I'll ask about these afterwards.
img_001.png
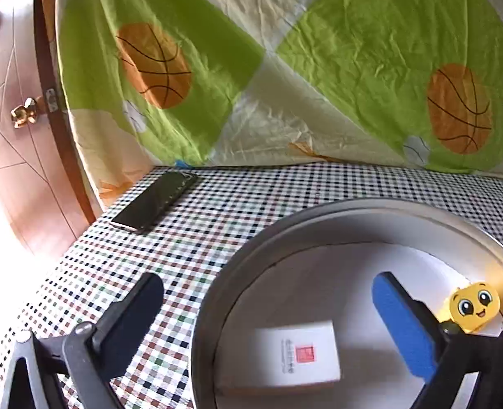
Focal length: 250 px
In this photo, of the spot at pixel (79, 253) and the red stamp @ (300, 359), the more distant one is the spot at pixel (79, 253).
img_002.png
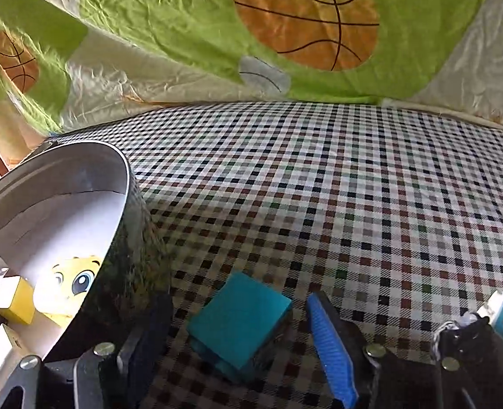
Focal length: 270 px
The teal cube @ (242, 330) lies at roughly 0.103 metres from the camera.
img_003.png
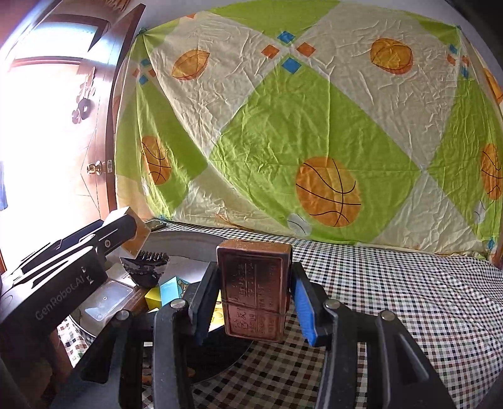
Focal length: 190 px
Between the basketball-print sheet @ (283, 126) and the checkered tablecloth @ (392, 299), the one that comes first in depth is the checkered tablecloth.
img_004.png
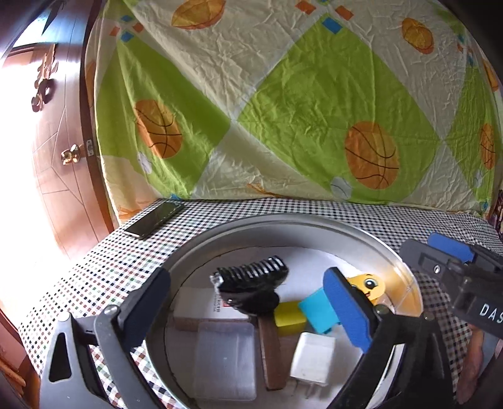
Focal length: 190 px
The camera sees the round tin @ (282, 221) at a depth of 0.269 metres.
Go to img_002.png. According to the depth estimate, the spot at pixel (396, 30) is 0.220 metres from the camera.
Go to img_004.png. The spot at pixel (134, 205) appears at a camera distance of 0.545 metres.
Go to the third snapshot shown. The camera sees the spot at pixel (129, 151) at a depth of 0.577 metres.
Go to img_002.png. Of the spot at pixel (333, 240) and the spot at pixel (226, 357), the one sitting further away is the spot at pixel (333, 240).
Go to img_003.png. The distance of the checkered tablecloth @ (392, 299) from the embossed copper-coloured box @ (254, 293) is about 0.270 metres.
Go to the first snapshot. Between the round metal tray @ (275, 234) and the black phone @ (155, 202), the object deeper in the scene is the black phone.
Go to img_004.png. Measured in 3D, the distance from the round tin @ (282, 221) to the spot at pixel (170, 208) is 0.305 metres.
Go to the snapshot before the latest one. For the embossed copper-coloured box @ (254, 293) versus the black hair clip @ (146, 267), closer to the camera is the embossed copper-coloured box.
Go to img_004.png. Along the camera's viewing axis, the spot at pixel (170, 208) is 0.453 metres out.
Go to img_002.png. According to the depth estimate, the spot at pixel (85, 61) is 0.332 metres from the camera.
